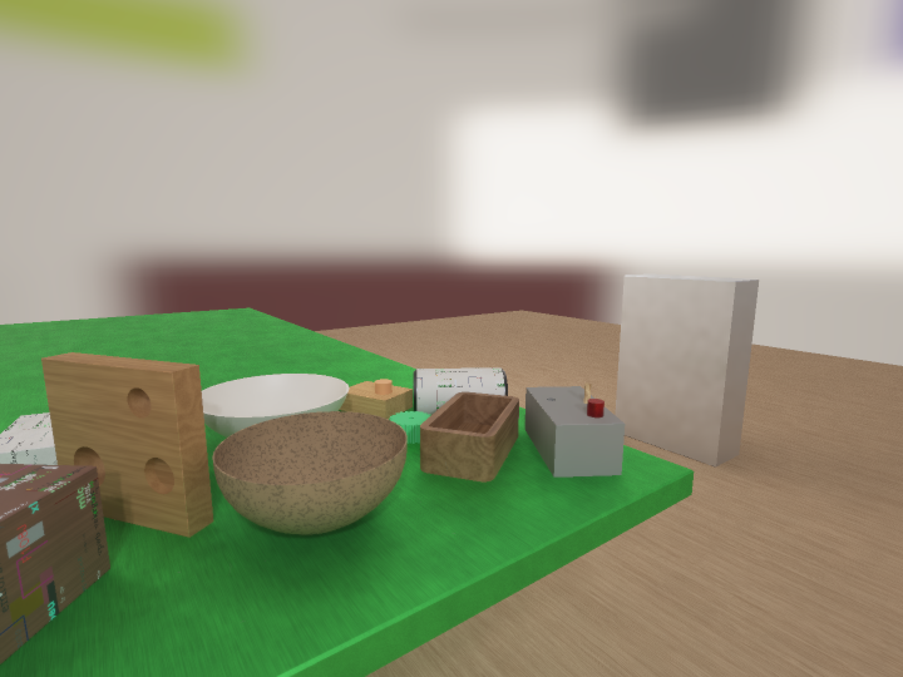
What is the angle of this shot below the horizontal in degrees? 11°
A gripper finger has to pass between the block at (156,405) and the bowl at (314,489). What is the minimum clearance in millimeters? 7 mm
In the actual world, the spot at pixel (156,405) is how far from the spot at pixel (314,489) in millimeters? 143 mm
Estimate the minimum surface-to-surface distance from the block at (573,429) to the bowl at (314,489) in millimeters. 149 mm
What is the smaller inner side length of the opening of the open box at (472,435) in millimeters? 61 mm
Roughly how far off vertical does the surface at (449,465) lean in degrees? 0°
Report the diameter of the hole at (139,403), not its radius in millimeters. 24 mm
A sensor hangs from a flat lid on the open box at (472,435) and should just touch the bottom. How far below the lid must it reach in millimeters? 37 mm
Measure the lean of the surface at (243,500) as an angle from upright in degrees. 12°
